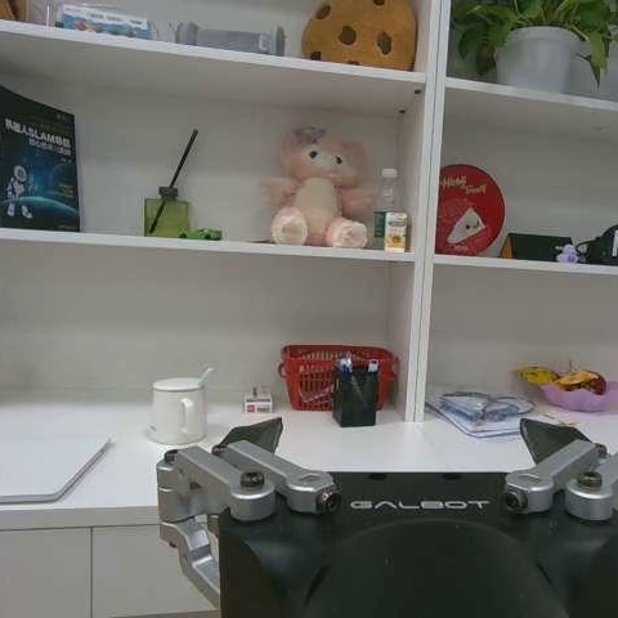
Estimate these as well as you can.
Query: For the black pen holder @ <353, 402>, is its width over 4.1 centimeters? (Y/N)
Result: Y
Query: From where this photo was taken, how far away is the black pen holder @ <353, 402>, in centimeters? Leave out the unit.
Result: 98.8
